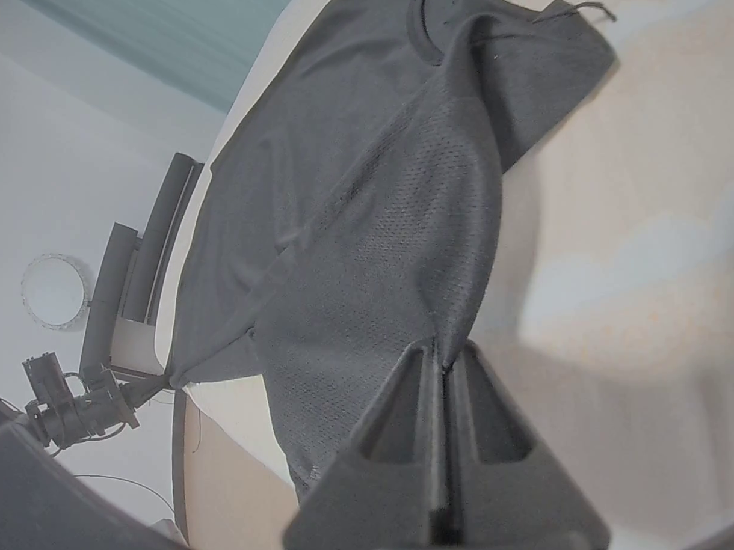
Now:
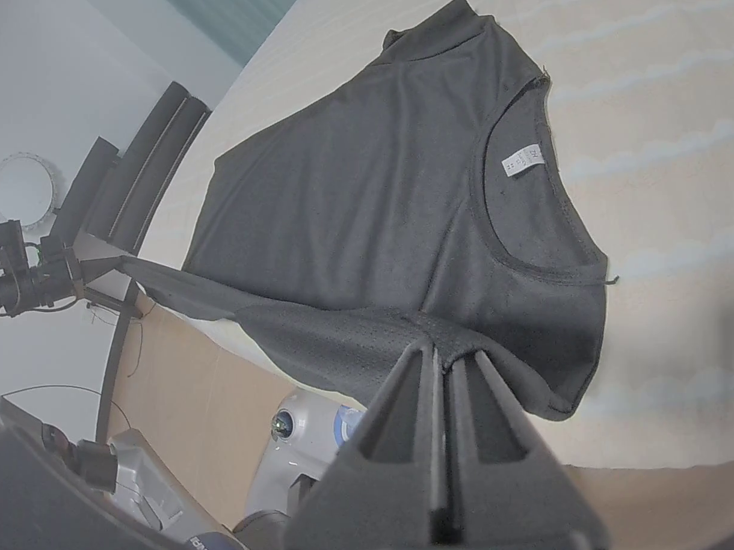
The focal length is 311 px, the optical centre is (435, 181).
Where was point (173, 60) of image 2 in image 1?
[172, 132]
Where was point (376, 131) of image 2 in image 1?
[322, 110]
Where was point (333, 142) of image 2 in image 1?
[282, 146]
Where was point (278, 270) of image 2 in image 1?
[235, 326]
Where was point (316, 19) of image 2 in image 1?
[280, 41]
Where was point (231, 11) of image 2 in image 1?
[215, 70]
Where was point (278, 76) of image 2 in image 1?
[248, 106]
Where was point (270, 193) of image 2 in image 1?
[232, 230]
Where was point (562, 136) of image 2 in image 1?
out of view
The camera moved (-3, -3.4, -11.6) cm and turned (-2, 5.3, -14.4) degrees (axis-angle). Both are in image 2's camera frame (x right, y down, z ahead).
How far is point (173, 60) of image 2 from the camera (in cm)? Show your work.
Match in image 1: (172, 132)
Lens distortion: too large to triangulate
Estimated depth ≈ 181.7 cm
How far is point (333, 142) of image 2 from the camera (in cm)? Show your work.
Match in image 1: (282, 146)
Lens distortion: too large to triangulate
Estimated depth ≈ 38.6 cm
